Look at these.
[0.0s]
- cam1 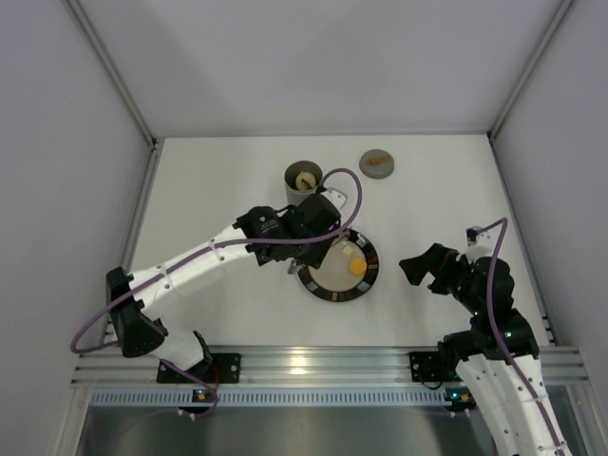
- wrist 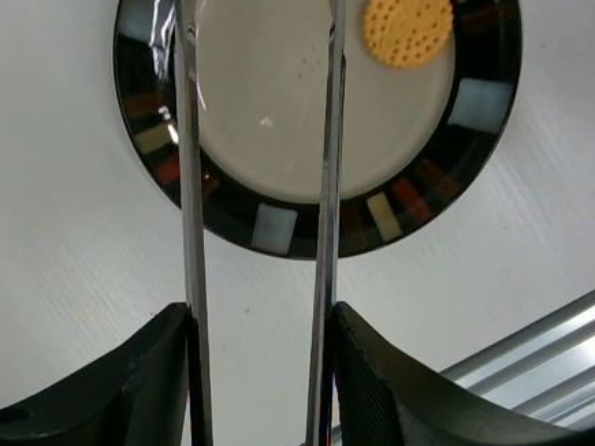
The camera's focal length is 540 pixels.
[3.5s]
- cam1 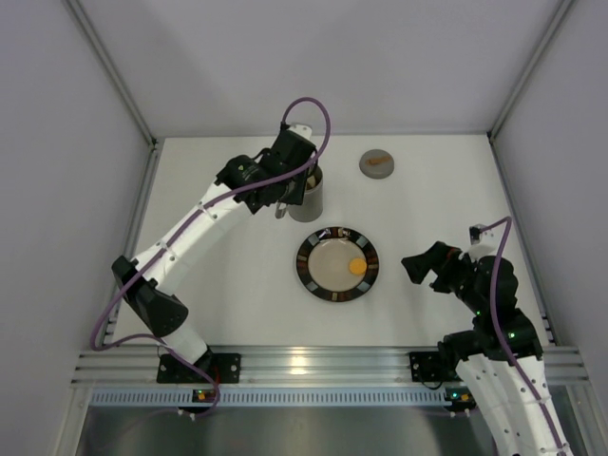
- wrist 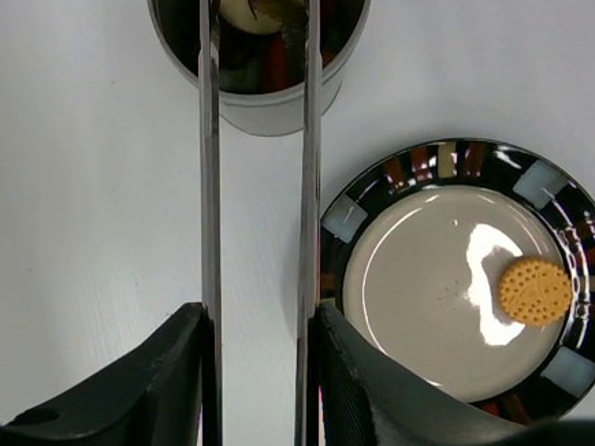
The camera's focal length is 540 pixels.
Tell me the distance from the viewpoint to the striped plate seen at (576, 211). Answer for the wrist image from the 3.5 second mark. 38.2cm
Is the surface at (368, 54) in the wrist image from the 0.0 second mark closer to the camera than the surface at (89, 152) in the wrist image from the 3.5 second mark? Yes
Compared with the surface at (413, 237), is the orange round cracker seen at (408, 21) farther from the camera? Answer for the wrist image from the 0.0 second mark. No
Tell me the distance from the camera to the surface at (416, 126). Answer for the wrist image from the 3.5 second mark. 40.2cm
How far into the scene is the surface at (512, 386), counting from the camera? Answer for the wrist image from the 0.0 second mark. 37.0cm
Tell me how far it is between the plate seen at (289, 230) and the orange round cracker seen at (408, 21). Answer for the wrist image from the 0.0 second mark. 13.3cm
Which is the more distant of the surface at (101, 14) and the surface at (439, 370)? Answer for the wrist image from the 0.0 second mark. The surface at (439, 370)
